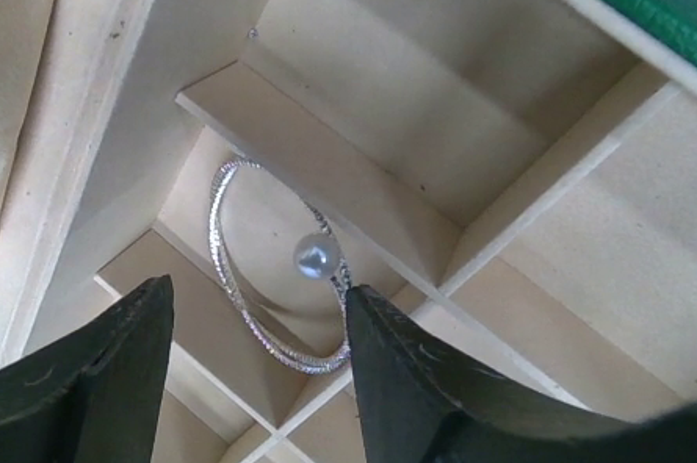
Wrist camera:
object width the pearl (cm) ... 1.5
